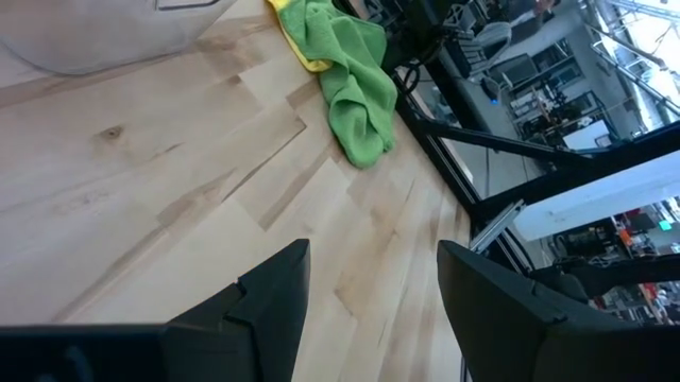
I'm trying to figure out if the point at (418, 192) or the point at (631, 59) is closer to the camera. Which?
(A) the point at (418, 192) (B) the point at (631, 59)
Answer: A
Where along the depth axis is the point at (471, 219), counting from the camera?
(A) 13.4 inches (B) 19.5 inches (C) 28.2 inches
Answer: C
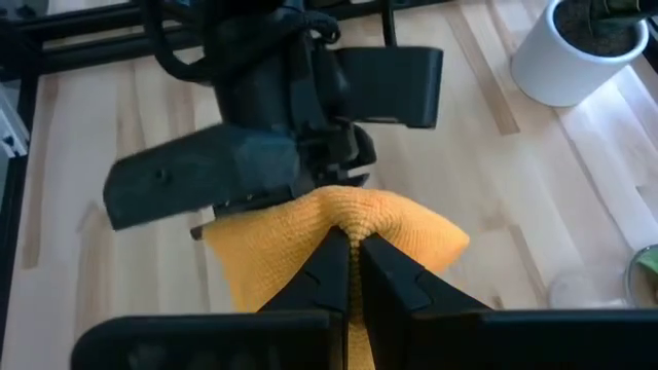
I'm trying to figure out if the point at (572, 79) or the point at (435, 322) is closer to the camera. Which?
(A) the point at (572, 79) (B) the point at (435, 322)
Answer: B
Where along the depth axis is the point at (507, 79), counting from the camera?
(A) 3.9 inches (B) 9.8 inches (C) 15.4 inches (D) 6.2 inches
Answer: C
